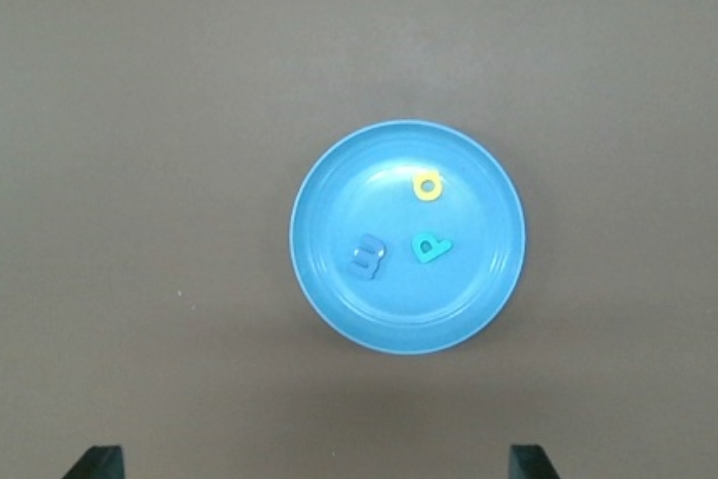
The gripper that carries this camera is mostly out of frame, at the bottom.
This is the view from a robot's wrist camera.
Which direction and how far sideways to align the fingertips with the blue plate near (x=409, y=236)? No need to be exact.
Close to 5 centimetres to the right.

